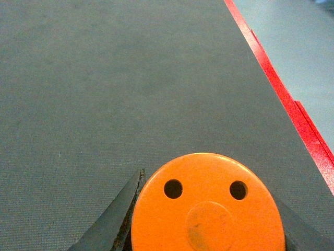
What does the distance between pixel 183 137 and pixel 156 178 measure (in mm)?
239

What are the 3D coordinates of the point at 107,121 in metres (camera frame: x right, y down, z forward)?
(-0.096, -0.014, 0.319)

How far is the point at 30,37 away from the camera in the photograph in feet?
1.536

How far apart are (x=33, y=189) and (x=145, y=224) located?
0.796ft

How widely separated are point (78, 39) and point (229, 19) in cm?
41.2

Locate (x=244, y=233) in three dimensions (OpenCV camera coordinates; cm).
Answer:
(2.2, 3.1, 6.2)

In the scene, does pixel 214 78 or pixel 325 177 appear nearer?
pixel 325 177

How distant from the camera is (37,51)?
43.7 centimetres

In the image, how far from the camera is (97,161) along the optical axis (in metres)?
0.273

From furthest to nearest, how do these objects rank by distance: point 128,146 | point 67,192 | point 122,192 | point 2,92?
point 2,92, point 128,146, point 67,192, point 122,192

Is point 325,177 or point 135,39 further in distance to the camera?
point 135,39

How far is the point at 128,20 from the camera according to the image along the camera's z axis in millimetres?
549

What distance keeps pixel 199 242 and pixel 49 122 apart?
1.040 ft

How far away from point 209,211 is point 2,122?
358 millimetres

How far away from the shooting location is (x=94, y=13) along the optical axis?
56.5 centimetres

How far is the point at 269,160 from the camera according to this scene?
29.2 cm

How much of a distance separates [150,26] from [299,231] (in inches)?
22.29

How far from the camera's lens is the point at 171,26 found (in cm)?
54.2

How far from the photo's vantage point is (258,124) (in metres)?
0.334

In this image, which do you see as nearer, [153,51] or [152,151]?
[152,151]

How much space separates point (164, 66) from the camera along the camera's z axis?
1.395 ft

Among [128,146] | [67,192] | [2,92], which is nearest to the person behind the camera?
[67,192]

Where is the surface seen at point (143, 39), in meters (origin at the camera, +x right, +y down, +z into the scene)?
(-0.063, -0.216, 0.493)
